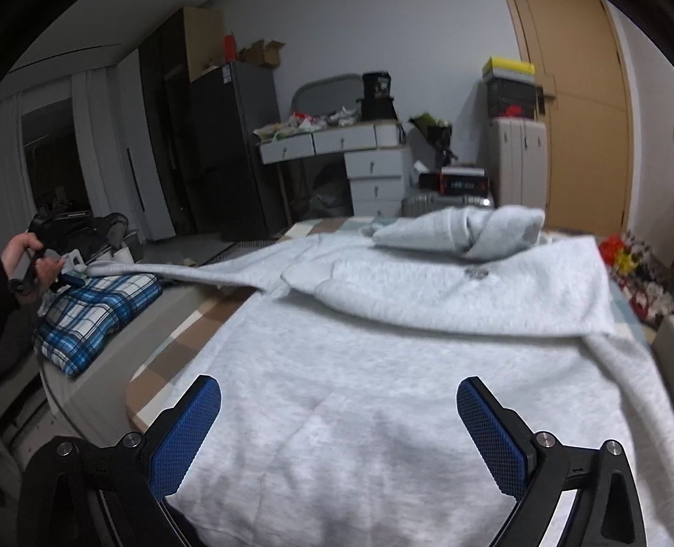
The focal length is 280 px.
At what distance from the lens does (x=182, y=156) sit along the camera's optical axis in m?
2.05

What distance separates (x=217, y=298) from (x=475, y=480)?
42.6cm

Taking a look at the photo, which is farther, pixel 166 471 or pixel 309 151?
pixel 309 151

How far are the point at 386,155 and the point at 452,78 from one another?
80.4cm

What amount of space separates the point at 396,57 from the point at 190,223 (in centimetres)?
225.8

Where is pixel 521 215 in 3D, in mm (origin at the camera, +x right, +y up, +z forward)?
(267, 89, 342)

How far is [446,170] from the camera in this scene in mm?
1144

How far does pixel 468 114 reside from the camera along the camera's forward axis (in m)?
1.48

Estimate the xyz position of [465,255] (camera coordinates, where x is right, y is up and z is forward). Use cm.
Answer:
(19.4, 3.0, 39.6)

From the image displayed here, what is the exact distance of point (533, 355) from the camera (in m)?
0.22

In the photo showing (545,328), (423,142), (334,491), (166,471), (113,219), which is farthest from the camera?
(423,142)

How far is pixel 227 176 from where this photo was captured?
1879 mm

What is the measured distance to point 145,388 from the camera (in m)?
0.26

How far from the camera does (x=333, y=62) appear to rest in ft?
5.33

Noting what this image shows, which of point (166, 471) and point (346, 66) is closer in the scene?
point (166, 471)

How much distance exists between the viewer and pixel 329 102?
1725 millimetres

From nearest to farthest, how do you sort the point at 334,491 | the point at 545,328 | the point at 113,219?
the point at 334,491 → the point at 545,328 → the point at 113,219

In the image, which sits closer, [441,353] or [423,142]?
[441,353]

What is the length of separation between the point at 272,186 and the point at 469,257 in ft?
5.78

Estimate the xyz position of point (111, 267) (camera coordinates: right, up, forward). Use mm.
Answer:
(-419, 21, 403)

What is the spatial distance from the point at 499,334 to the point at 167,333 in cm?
42.0

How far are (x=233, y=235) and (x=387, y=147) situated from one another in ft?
4.49

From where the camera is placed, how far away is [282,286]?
398mm
